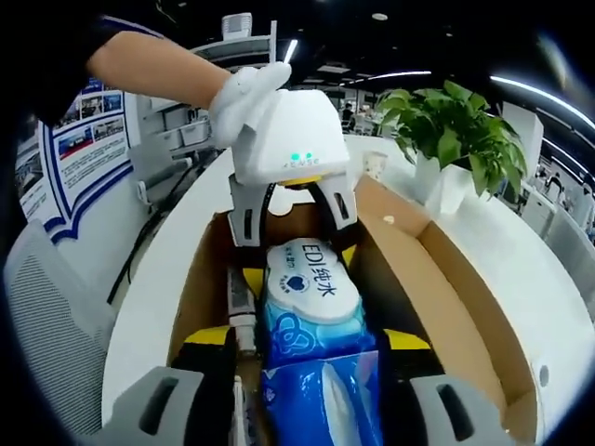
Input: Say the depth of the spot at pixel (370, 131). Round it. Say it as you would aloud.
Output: four hundred eighty-five centimetres
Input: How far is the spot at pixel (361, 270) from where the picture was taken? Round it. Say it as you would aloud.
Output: eighteen centimetres
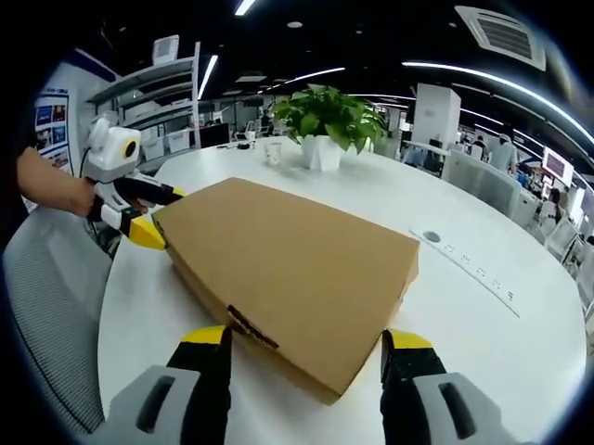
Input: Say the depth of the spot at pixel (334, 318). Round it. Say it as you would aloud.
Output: ten centimetres
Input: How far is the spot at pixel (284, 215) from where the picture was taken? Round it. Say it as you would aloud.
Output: eighteen centimetres
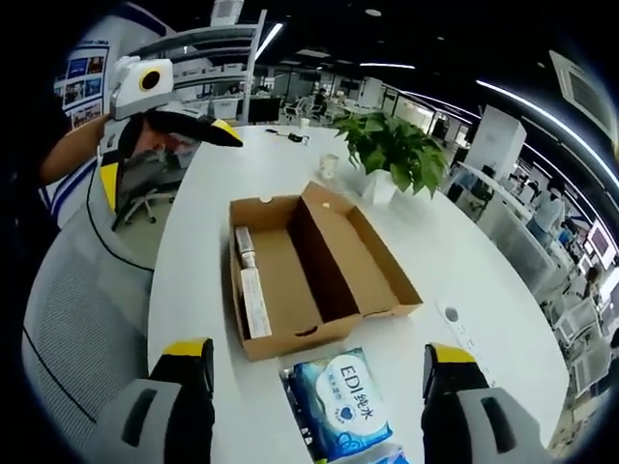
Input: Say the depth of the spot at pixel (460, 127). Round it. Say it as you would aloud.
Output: three hundred ninety-four centimetres
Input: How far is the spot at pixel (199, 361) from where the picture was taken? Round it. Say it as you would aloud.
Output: seven centimetres
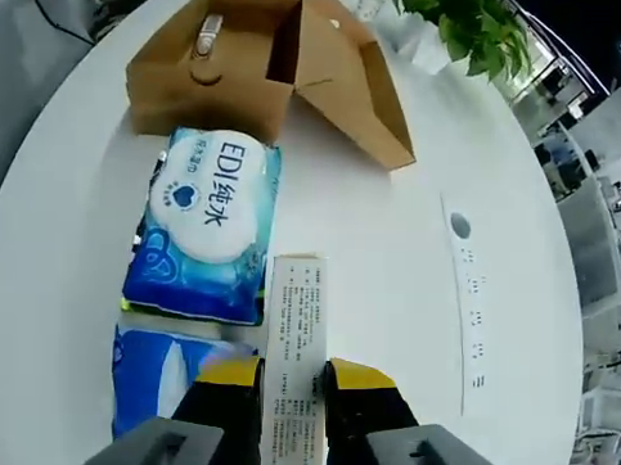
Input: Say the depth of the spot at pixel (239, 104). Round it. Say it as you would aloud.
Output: twenty-one centimetres
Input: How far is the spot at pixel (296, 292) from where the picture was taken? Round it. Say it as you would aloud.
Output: thirteen centimetres
